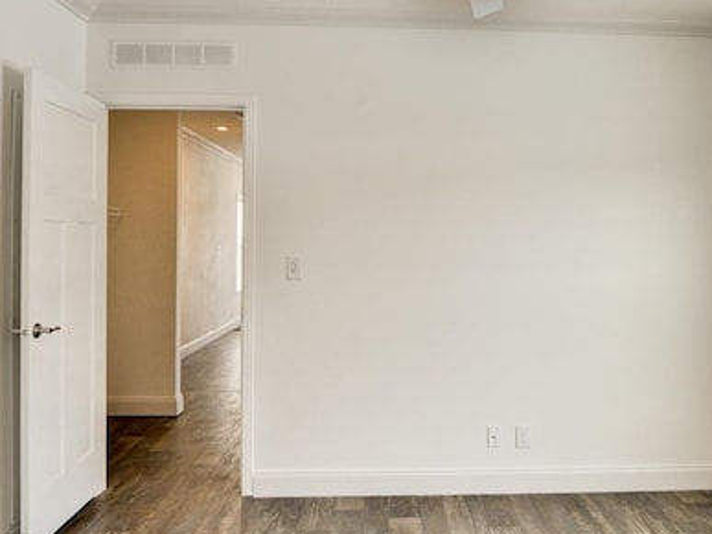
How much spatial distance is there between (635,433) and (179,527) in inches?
92.3

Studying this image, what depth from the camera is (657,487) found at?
317 cm

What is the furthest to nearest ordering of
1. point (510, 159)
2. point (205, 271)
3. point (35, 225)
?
point (205, 271) → point (510, 159) → point (35, 225)

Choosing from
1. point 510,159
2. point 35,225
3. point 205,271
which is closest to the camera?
point 35,225

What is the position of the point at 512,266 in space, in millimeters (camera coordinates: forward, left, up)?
(3191, -848, 7)

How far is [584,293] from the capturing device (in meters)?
3.17

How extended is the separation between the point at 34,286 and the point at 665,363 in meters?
3.06

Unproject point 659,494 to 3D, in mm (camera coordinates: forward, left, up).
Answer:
(3138, -1620, -1208)

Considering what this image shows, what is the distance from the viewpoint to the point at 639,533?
274 cm

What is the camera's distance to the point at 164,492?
342cm

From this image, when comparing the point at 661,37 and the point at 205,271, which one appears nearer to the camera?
the point at 661,37

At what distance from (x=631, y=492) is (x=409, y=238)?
1.81 m

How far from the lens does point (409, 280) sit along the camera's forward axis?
10.6ft

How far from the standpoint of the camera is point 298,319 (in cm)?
328

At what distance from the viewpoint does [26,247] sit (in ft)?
8.62

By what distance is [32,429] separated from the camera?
2.70 metres

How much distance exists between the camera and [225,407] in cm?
504

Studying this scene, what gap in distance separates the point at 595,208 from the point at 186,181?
471cm

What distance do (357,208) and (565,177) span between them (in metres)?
1.13

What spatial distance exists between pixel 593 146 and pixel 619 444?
162cm

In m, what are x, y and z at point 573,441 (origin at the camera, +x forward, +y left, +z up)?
(3.21, -1.18, -0.93)

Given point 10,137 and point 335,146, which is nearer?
point 10,137

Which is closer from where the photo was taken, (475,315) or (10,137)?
(10,137)
